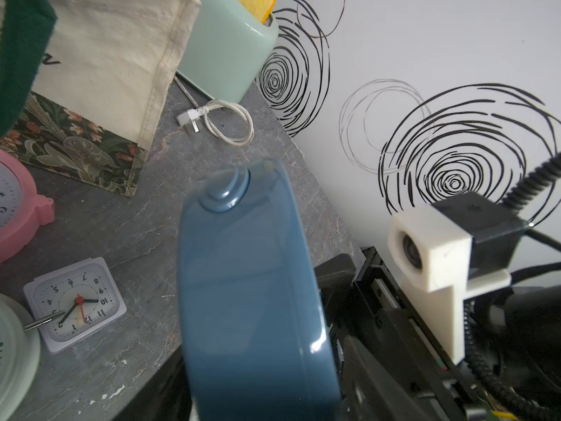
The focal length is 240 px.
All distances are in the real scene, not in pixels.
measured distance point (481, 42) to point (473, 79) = 5.3 centimetres
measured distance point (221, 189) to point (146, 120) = 19.3 centimetres
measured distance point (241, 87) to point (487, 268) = 45.3 centimetres
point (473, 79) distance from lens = 45.3 centimetres
